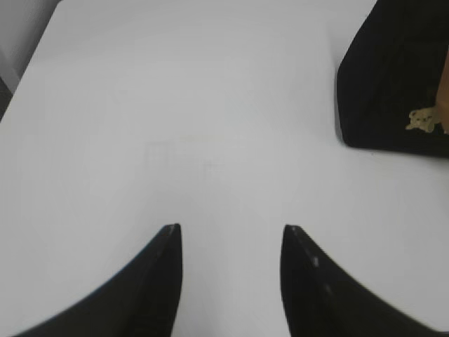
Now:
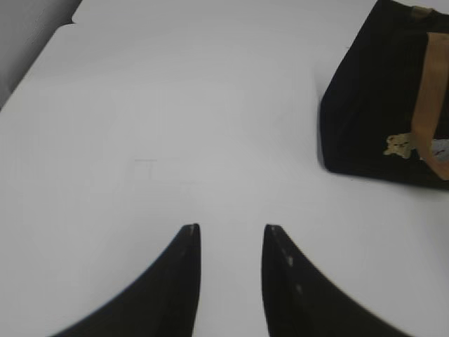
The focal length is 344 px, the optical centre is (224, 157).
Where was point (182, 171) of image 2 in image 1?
[197, 156]
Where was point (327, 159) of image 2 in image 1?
[346, 133]
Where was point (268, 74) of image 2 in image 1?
[281, 41]
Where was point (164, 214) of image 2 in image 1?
[182, 202]
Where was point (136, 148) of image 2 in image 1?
[149, 133]
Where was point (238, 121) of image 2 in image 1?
[251, 96]
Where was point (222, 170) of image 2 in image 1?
[238, 152]
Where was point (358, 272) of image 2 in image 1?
[378, 253]
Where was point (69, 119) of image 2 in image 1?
[79, 105]
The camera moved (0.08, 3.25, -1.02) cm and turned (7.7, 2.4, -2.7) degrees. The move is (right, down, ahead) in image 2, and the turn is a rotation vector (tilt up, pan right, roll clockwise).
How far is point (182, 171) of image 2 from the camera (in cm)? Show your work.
Same point in image 1: (197, 156)
Lens distortion: small
Without the rotation = (197, 156) rotated by (-7.7, -2.4, 2.7) degrees = (181, 201)
Shift in y = 201 - 171 = 30 px
Pixels from centre = 201 - 157 = 44 px
Depth = (focal length * move down - pixels from centre * move ahead) / shift = (344 * 3.25 - 44 * (-1.02)) / 30 = (1118 - (-44.88)) / 30 = 1162.88 / 30 = 38.8 cm
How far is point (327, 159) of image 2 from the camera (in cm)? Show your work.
Same point in image 1: (346, 133)
Lens distortion: small
Without the rotation = (346, 133) rotated by (-7.7, -2.4, 2.7) degrees = (330, 185)
Shift in y = 185 - 159 = 26 px
Pixels from centre = 185 - 157 = 28 px
Depth = (focal length * move down - pixels from centre * move ahead) / shift = (344 * 3.25 - 28 * (-1.02)) / 26 = (1118 - (-28.56)) / 26 = 1146.56 / 26 = 44.1 cm
